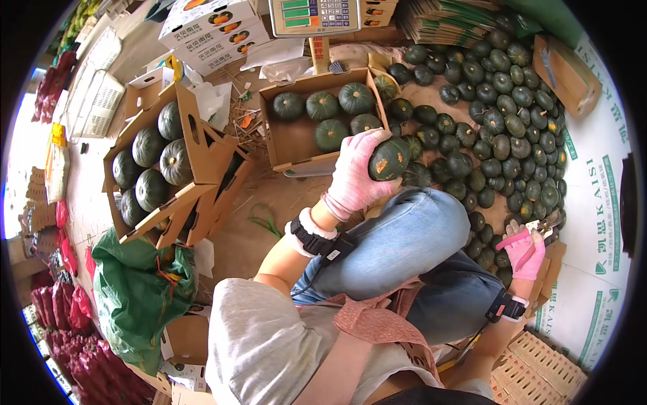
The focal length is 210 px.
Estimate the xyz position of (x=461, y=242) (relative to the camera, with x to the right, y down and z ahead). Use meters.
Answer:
(0.227, 0.059, 0.270)

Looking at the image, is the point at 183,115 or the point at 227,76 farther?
the point at 227,76

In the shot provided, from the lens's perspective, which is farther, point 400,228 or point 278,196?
point 278,196

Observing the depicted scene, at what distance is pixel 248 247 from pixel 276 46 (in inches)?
33.83

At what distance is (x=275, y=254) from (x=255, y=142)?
52.3 centimetres

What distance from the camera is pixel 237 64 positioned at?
0.68 meters

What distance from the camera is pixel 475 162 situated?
66.4 centimetres

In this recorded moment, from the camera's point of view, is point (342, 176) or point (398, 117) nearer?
point (342, 176)

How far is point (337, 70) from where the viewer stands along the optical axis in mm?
602

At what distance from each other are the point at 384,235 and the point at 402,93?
603 mm

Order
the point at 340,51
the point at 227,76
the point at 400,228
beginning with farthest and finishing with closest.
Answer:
the point at 227,76 → the point at 340,51 → the point at 400,228

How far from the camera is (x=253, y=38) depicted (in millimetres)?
597

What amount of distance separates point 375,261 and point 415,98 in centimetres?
66.9

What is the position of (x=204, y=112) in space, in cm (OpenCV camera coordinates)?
(-45.7, -36.8, 67.2)

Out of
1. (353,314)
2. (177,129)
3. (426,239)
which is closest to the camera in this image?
(353,314)

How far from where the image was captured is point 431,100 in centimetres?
65.2

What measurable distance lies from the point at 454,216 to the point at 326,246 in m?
0.22

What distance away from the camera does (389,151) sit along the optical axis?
278mm

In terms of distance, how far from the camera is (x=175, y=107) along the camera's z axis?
0.32 m

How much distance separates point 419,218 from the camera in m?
0.29

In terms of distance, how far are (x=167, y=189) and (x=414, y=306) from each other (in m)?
0.64

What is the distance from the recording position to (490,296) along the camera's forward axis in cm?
30.5

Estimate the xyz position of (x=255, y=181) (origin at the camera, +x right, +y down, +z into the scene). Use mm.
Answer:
(-234, -87, 734)
